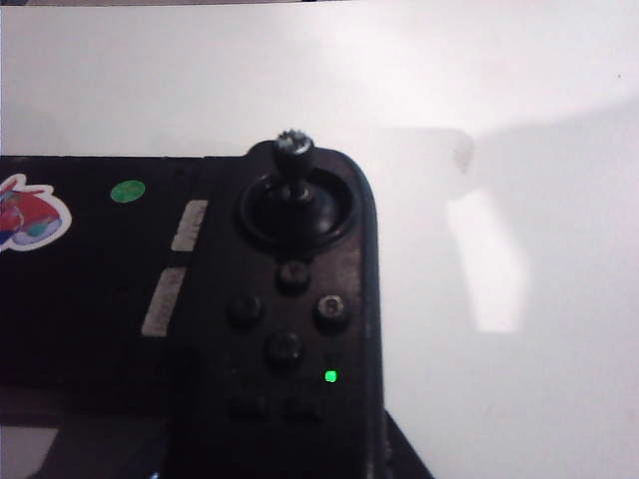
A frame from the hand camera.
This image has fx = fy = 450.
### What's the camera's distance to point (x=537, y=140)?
around 18.0 cm

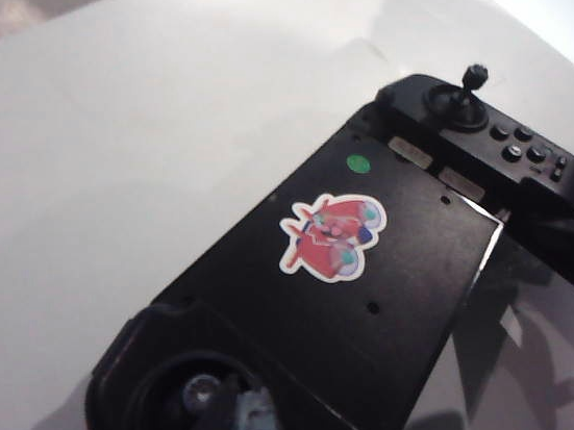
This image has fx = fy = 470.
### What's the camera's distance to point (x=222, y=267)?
around 15.0 cm

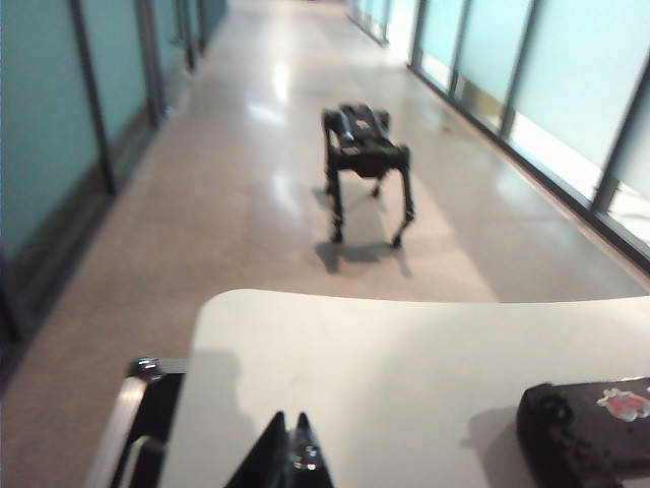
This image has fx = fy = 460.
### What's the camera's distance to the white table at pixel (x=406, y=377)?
around 46.5 cm

